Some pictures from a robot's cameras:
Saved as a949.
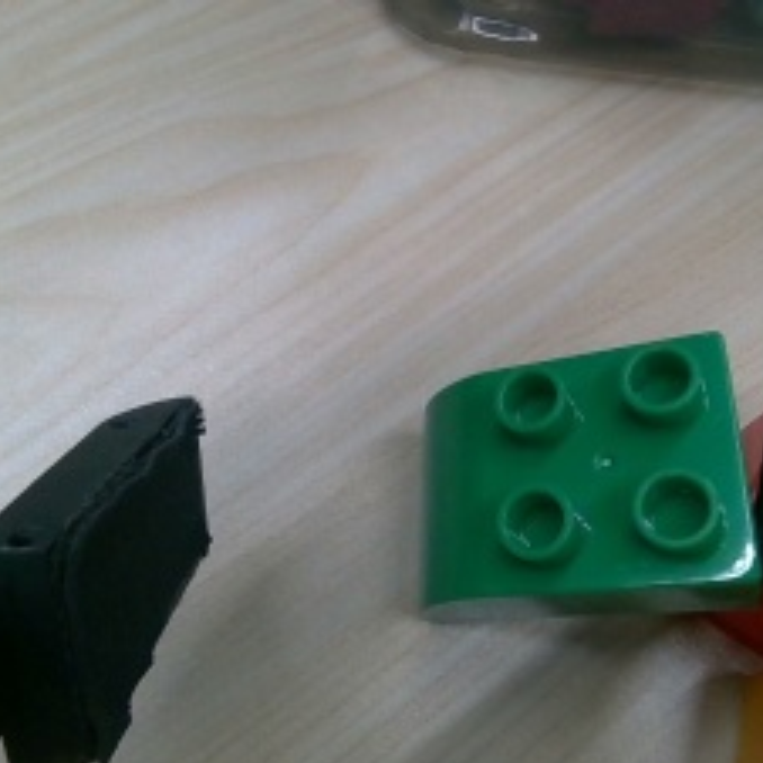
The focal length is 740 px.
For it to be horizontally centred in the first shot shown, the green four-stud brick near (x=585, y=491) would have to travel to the left.
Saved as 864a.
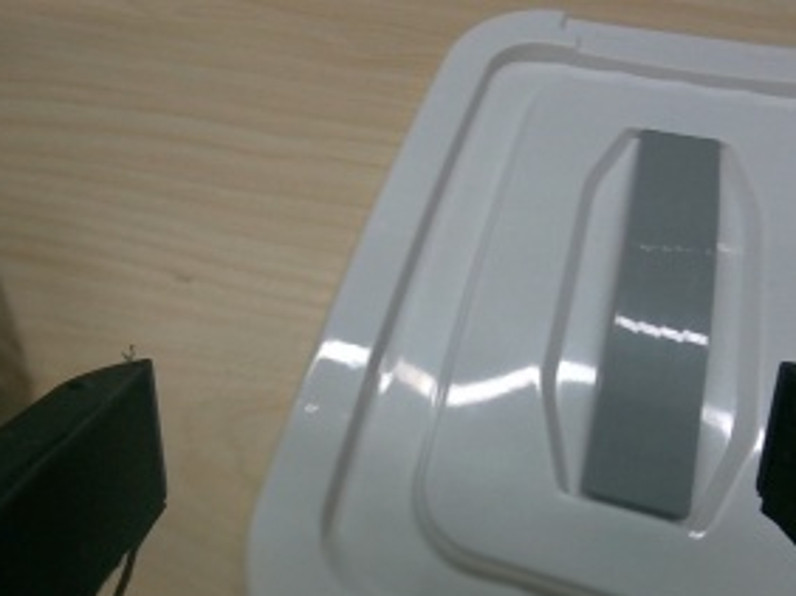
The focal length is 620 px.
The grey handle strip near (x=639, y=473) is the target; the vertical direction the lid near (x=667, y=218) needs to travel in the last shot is down.
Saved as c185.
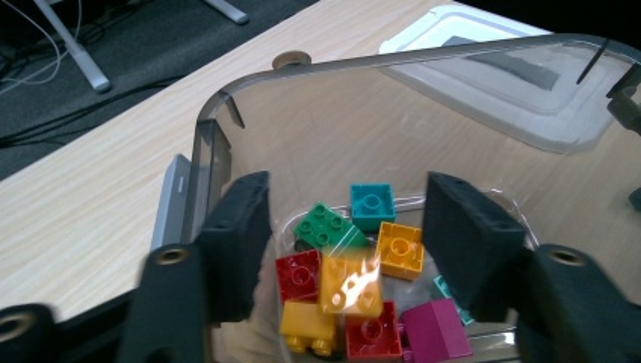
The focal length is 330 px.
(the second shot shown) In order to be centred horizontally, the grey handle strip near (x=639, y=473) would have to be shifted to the left.
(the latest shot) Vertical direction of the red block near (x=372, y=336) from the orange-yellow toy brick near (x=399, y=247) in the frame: down
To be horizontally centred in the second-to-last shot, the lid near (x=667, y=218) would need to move left.
